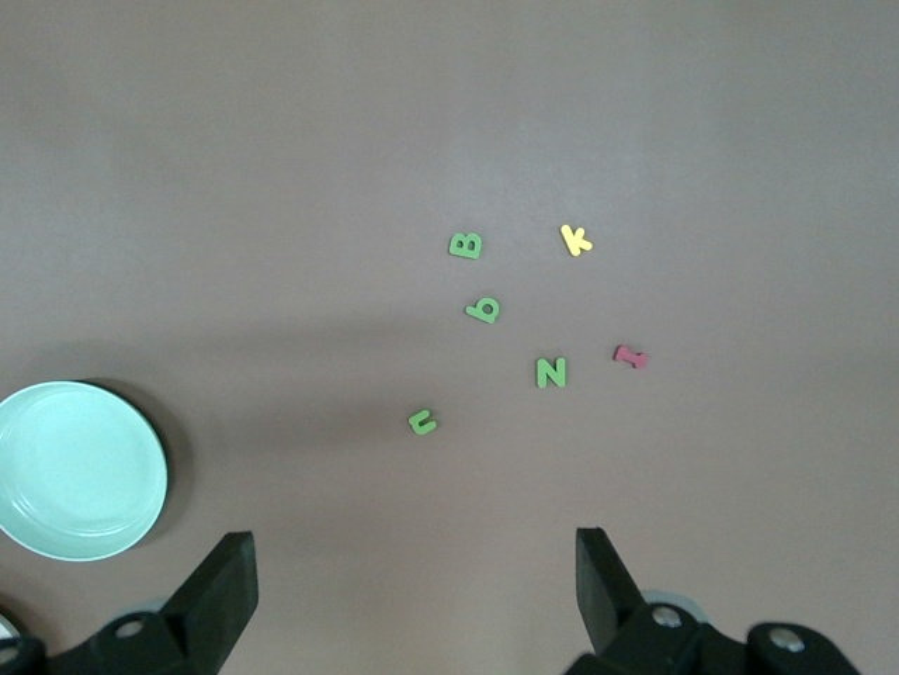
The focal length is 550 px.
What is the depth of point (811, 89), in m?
0.54
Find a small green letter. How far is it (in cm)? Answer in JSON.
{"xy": [544, 371], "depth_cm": 57.9}
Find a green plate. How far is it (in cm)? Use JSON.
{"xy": [82, 460], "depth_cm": 58.3}
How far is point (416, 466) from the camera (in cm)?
59.7
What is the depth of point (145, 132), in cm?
54.0
